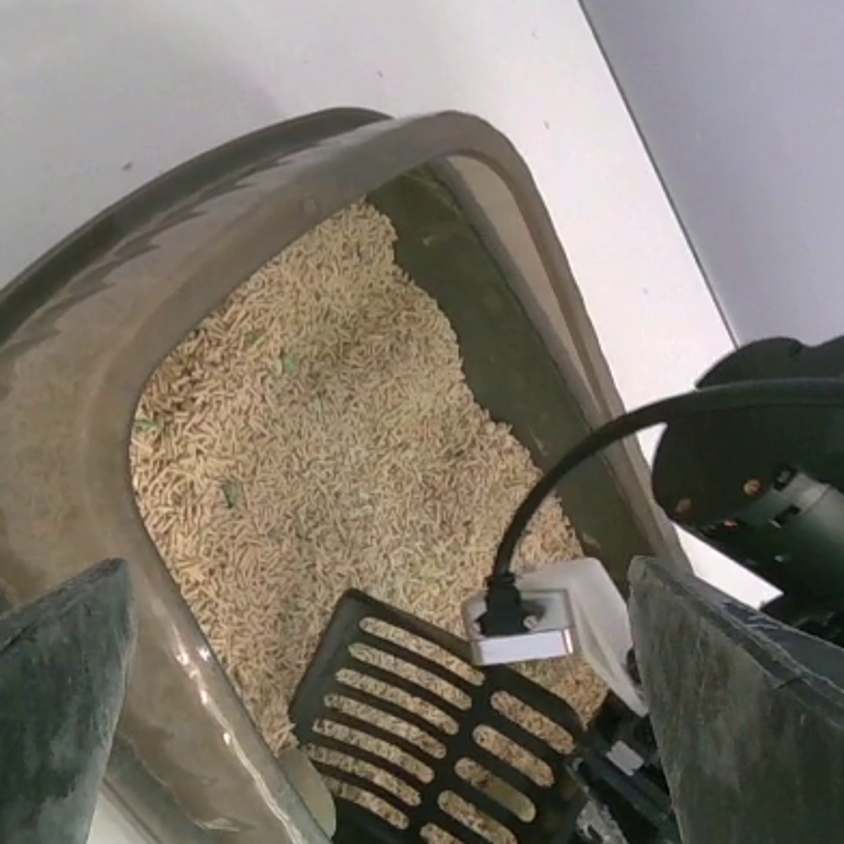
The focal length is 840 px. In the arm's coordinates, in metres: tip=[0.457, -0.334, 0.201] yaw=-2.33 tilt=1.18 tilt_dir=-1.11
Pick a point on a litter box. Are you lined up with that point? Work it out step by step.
Litter box: pixel (13, 485)
Spot straight below the gripper: (182, 595)
Error right in the image ≈ -0.037 m
Error up in the image ≈ 0.027 m
Image right, in the arm's axes = (cos(yaw), sin(yaw)) = (cos(-2.33), sin(-2.33)) = (-0.688, -0.725)
Image up, in the arm's axes = (-sin(yaw), cos(yaw)) = (0.725, -0.688)
Move = error right × image right + error up × image up = -0.037 × (-0.688, -0.725) + 0.027 × (0.725, -0.688) = (0.045, 0.008) m
New position = tip + move = (0.457, -0.334) + (0.045, 0.008) = (0.502, -0.326) m
Length of the move = √(0.045² + 0.008²) = 0.046 m
Lined up (within 0.02 m)? 0.046 ≥ 0.02, so no
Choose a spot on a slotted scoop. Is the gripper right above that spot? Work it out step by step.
Slotted scoop: pixel (440, 754)
Spot straight below the gripper: (182, 595)
Error right in the image ≈ 0.139 m
Error up in the image ≈ -0.058 m
Image right, in the arm's axes = (cos(yaw), sin(yaw)) = (cos(-2.33), sin(-2.33)) = (-0.688, -0.725)
Image up, in the arm's axes = (-sin(yaw), cos(yaw)) = (0.725, -0.688)
Move = error right × image right + error up × image up = 0.139 × (-0.688, -0.725) + (-0.058) × (0.725, -0.688) = (-0.138, -0.061) m
New position = tip + move = (0.457, -0.334) + (-0.138, -0.061) = (0.319, -0.395) m
Length of the move = √((-0.138)² + (-0.061)²) = 0.151 m
Lined up (within 0.02 m)? 0.151 ≥ 0.02, so no
